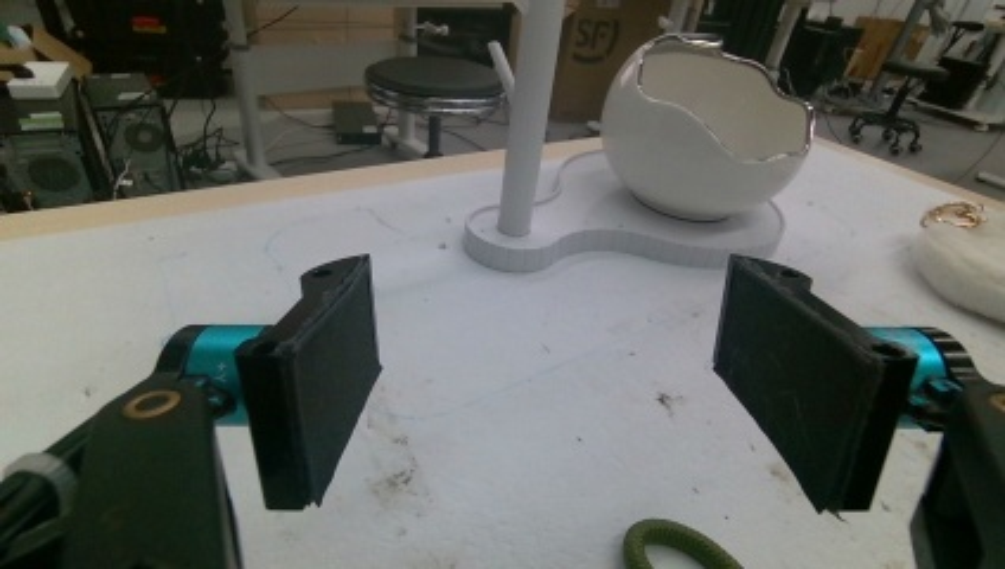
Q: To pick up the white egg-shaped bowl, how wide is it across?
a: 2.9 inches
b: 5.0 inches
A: b
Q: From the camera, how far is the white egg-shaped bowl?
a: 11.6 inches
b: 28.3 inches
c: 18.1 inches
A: a
